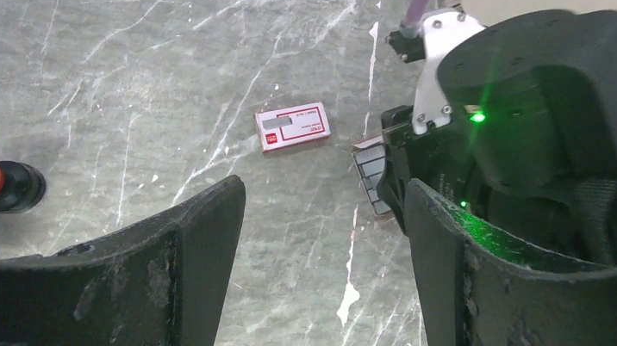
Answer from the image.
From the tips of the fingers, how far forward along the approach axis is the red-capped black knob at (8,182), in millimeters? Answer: 70
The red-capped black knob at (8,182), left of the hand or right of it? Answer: left
